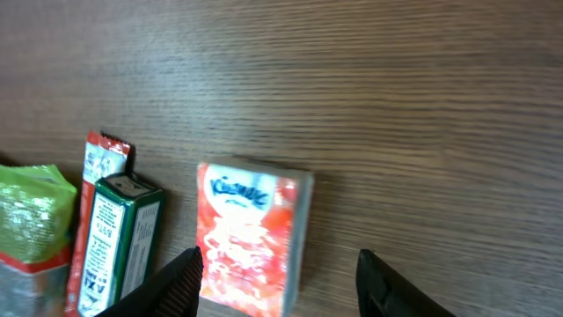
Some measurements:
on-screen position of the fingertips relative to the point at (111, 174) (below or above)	Below.
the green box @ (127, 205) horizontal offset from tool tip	Left by 8.4 cm.
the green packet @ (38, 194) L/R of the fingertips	Left.
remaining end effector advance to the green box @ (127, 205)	6.1 cm.
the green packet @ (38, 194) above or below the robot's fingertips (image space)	Above.
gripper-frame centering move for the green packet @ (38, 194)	Left by 17.0 cm, down by 3.5 cm.
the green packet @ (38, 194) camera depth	19.9 cm.
